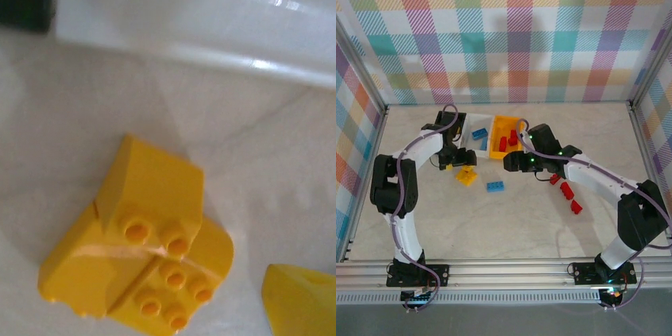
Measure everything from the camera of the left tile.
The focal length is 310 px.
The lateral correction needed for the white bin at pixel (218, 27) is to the right.
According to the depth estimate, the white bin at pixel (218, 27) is 7.8 cm from the camera.
